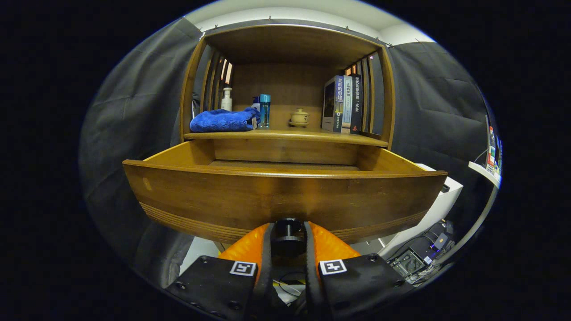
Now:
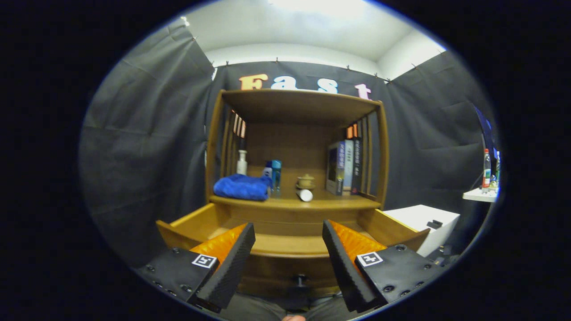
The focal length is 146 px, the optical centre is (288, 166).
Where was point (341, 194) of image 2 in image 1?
[339, 130]
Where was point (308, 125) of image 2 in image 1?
[302, 63]
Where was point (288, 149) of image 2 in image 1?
[279, 87]
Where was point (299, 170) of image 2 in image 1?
[292, 107]
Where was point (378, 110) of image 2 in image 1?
[381, 52]
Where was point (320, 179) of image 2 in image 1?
[315, 117]
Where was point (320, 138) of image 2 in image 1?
[315, 77]
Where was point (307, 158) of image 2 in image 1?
[300, 96]
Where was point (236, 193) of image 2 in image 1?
[213, 124]
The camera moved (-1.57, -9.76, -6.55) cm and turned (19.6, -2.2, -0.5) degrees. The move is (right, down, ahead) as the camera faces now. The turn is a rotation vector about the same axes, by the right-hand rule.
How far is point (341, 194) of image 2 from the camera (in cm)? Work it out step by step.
Same point in image 1: (339, 130)
Lens distortion: too large to triangulate
Estimated depth ≈ 56.8 cm
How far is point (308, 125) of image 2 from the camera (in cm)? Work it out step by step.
Same point in image 1: (302, 63)
Lens distortion: too large to triangulate
Estimated depth ≈ 75.0 cm
